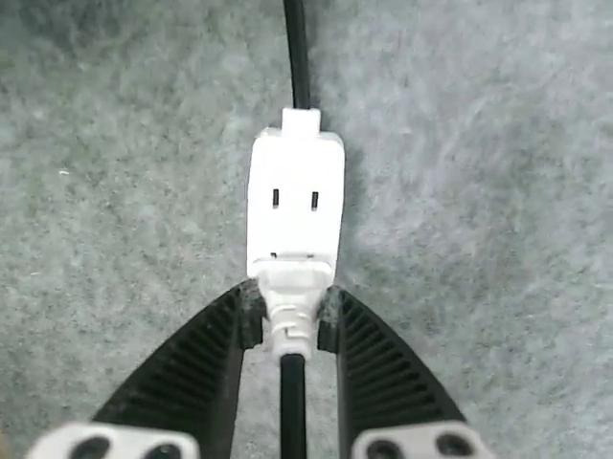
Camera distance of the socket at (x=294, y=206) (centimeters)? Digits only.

13.1

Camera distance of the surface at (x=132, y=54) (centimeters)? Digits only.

14.1

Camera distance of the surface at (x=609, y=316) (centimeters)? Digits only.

19.7

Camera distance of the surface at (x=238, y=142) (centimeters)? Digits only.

15.5

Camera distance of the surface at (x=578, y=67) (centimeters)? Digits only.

15.1

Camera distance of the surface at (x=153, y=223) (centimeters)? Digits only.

16.5

